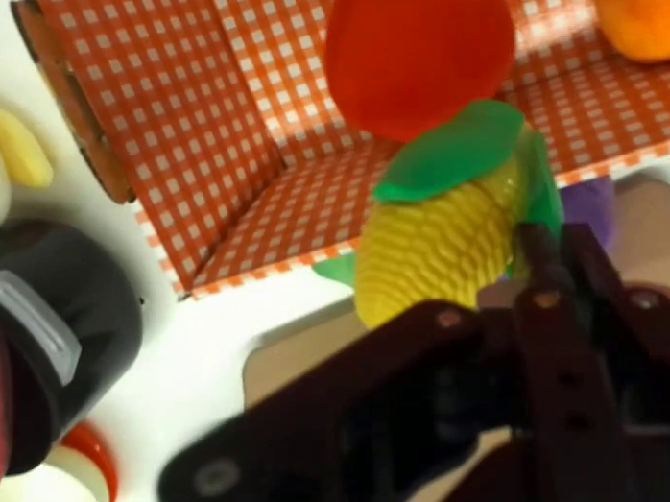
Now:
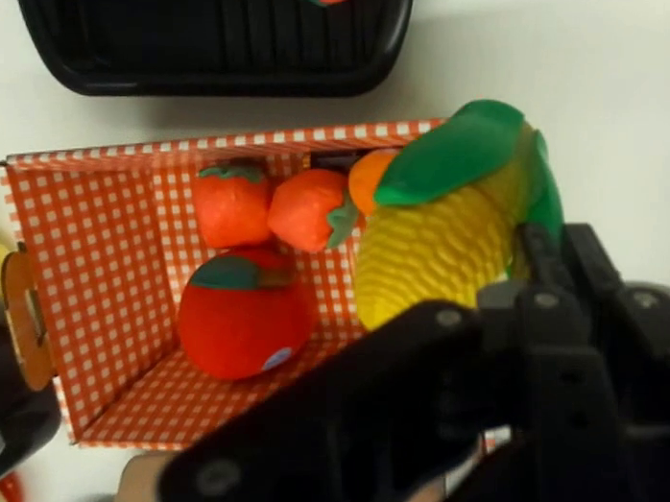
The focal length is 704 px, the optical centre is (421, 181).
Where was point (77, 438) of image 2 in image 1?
[187, 288]
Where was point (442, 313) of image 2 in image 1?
on the gripper
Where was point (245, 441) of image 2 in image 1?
on the gripper
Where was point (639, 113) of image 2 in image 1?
out of view
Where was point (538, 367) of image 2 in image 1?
on the gripper
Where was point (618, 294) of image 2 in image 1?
on the gripper
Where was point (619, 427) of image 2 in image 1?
on the gripper
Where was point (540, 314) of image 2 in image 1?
on the gripper
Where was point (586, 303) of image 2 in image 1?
on the gripper
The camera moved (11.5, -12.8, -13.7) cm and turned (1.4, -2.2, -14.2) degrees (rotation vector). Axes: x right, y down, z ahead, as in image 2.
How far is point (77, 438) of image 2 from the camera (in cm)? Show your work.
Same point in image 1: (187, 288)
Lens distortion: small
Corrected for the turn = (187, 288) rotated by (-1.4, 2.2, 14.2) degrees = (195, 247)
Shift in y = 247 - 438 = -191 px
Pixels from centre = 247 - 181 = 66 px
Depth = (focal length * move down - pixels from centre * move ahead) / shift = (704 * (-12.8) - 66 * (-13.7)) / (-191) = (-9011.2 - (-904.2)) / (-191) = -8107 / (-191) = 42.4 cm
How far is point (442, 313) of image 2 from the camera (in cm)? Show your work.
Same point in image 1: it moves with the camera, so can't triangulate
Depth ~ 12.0 cm
